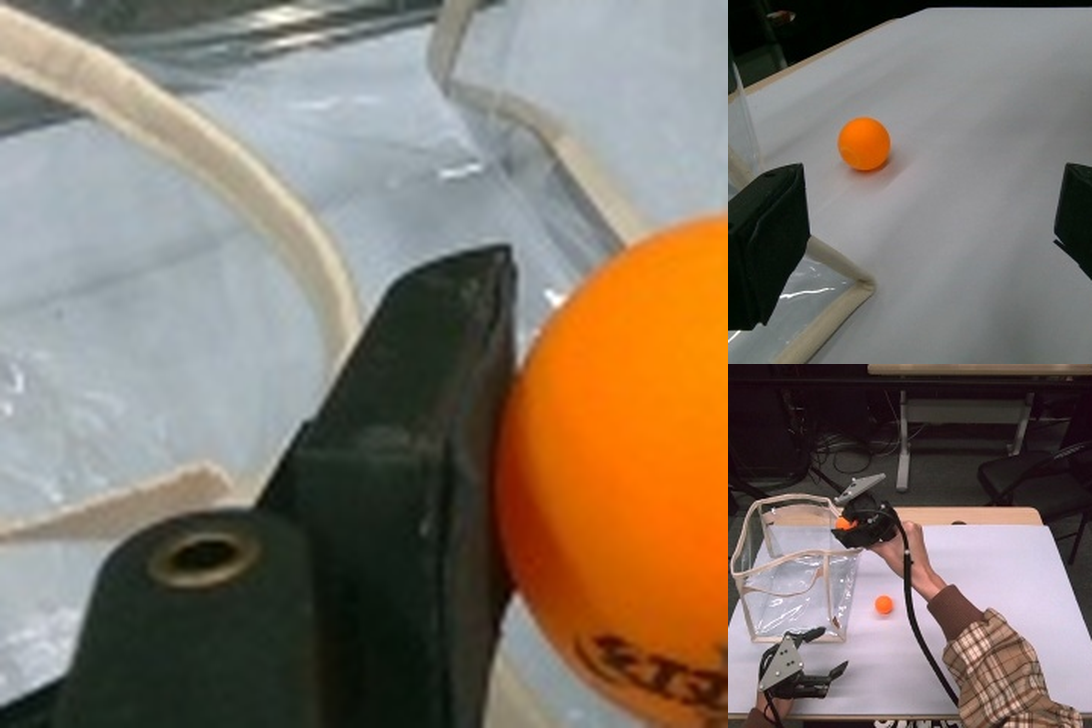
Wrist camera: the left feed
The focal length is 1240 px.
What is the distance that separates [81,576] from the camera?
34.8 centimetres

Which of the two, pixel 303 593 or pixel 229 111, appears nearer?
pixel 303 593

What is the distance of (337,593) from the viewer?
0.254 ft

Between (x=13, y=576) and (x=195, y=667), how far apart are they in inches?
11.73

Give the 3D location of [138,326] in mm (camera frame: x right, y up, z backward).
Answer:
(-64, 12, -393)

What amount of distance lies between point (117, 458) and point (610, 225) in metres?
0.167

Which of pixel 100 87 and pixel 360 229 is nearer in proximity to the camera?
pixel 100 87

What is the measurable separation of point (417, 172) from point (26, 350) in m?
0.132

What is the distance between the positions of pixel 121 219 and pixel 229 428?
0.282 ft

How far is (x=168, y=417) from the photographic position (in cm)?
37.5

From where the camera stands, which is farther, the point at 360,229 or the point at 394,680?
the point at 360,229

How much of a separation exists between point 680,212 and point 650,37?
9.0cm

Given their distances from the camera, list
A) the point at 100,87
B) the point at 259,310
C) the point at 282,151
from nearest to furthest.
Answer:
the point at 100,87
the point at 259,310
the point at 282,151

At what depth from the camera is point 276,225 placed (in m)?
0.184

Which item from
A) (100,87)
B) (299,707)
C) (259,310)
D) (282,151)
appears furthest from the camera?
(282,151)

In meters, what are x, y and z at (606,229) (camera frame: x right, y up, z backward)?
(0.080, 0.044, -0.402)

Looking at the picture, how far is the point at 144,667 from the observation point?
0.065 meters

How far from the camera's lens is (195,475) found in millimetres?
195

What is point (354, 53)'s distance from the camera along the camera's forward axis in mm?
444

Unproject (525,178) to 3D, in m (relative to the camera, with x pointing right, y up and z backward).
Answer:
(0.055, 0.063, -0.419)

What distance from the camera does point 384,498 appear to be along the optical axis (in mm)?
75

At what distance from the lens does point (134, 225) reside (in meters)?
0.414

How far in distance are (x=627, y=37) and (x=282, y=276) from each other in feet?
0.552
